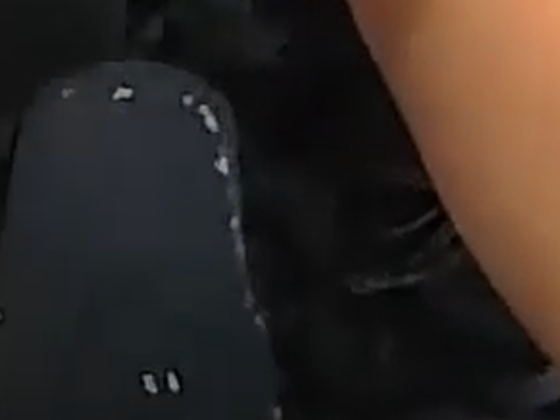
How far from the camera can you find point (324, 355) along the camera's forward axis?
0.49 meters

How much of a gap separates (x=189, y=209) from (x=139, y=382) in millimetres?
62

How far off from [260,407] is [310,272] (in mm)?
49

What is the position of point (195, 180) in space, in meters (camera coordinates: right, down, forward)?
(-0.029, -0.010, 0.486)

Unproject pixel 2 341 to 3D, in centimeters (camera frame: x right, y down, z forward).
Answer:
(-9.6, 4.6, 49.1)

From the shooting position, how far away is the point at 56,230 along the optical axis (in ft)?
1.60

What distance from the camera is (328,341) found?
19.19 inches

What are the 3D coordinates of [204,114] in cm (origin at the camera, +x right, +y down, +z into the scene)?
(-2.5, -3.2, 48.5)

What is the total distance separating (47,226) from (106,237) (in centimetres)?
2.1

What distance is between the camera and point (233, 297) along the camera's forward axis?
485mm

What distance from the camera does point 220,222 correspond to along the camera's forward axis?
0.49 m

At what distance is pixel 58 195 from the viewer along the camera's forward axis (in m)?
0.49

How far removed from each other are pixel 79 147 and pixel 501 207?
0.522 feet

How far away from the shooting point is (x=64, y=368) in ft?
1.61

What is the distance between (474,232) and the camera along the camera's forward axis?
0.40 meters

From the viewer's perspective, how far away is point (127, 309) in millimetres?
489
